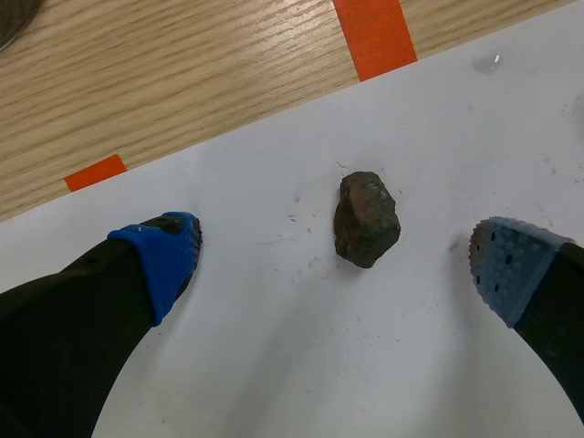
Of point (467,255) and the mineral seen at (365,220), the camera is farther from point (467,255).
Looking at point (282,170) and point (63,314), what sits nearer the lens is point (63,314).
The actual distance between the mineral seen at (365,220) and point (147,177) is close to 7.0 cm.
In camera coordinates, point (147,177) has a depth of 11.4 cm.
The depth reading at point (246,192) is 11.7 cm.
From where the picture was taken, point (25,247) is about 11.5 cm away.
